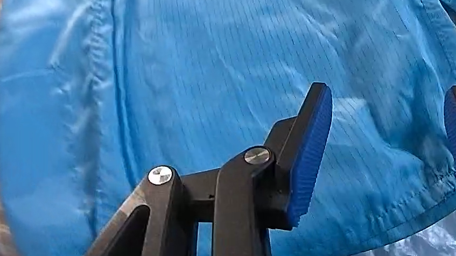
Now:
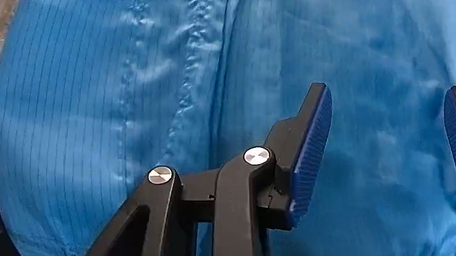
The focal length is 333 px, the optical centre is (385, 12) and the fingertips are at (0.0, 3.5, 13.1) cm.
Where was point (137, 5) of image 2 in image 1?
[58, 78]
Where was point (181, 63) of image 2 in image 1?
[93, 105]
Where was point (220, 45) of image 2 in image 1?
[113, 79]
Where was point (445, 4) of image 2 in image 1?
out of view
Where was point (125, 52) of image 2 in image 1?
[61, 116]
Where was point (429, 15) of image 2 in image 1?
out of view
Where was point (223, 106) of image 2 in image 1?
[131, 125]
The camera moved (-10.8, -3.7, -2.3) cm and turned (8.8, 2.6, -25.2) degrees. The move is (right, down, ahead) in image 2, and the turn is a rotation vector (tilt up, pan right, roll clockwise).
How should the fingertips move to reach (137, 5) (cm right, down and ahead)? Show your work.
Same point in image 1: (58, 78)
Lens distortion: too large to triangulate
Depth ≈ 17.3 cm
Right of the camera ≈ -16.2 cm
Down from the camera ≈ -0.5 cm
Offset = (right, down, depth) - fingertips = (-16.2, -0.5, 17.3) - (0.0, 3.5, 13.1) = (-16.2, -4.0, 4.2) cm
Would the fingertips close on that exact spot? no
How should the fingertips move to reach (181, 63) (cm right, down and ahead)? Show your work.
Same point in image 1: (93, 105)
Lens distortion: too large to triangulate
Depth ≈ 17.4 cm
Right of the camera ≈ -12.4 cm
Down from the camera ≈ 3.1 cm
Offset = (right, down, depth) - fingertips = (-12.4, 3.1, 17.4) - (0.0, 3.5, 13.1) = (-12.4, -0.4, 4.3) cm
Would the fingertips close on that exact spot? no
